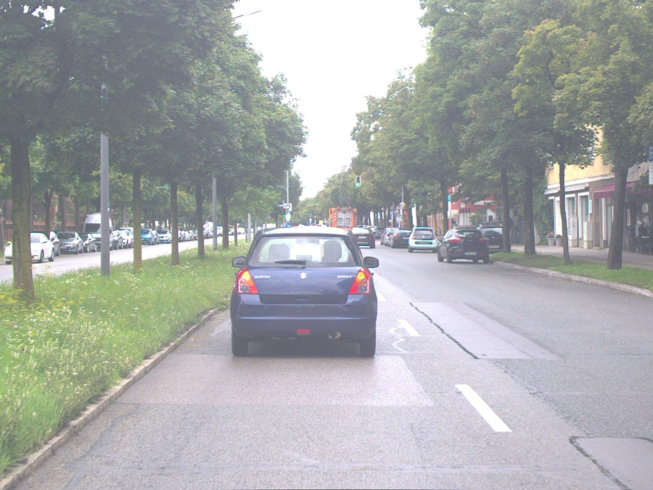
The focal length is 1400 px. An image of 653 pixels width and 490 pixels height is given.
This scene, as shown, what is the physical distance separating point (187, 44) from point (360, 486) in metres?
11.3

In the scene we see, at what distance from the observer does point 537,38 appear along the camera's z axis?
4612 centimetres

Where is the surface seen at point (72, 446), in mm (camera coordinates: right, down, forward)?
(-1688, 1327, 9306)

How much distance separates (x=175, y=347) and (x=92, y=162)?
19221 millimetres

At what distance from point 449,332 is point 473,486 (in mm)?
11664

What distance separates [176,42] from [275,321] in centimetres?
528

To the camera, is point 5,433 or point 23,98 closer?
point 5,433

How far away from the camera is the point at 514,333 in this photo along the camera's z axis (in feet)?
64.1

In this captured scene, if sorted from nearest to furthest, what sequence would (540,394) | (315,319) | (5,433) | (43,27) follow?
(5,433) → (540,394) → (315,319) → (43,27)

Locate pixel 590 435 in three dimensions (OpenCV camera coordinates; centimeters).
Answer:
(196, 140, 1038)

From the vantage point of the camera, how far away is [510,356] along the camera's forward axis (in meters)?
16.4

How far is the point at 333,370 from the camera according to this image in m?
14.7

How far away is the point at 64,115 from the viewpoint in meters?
22.6

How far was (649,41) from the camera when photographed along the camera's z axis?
32.3 metres

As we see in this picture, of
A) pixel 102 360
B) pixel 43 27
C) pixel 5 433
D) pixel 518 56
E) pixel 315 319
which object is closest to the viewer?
pixel 5 433

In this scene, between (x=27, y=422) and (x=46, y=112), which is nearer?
(x=27, y=422)

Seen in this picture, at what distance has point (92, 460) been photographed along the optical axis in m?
9.03

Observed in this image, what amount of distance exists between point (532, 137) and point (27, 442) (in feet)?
129

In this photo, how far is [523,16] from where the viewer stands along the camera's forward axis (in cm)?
4707

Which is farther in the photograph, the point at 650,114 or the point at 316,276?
the point at 650,114

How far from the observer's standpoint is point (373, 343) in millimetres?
15262

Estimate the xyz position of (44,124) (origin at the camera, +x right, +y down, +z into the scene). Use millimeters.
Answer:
(-4488, -1908, 22292)

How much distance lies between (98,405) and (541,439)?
10.4 feet
